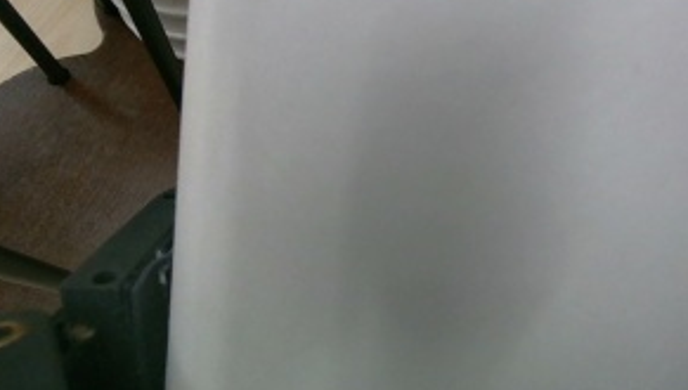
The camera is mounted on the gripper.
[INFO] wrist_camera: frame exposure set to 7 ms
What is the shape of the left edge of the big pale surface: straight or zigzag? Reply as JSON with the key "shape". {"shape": "straight"}
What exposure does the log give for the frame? The log gives an exposure of 7 ms.
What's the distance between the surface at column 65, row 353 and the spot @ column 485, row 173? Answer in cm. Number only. 5.5
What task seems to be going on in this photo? The task isn't clear, because a plain pale surface blocks most of the view.
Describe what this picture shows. A blurry, plain greyish-white surface fills most of the view, with a dark blocky part, thin dark legs and a brown floor area visible along the left side.
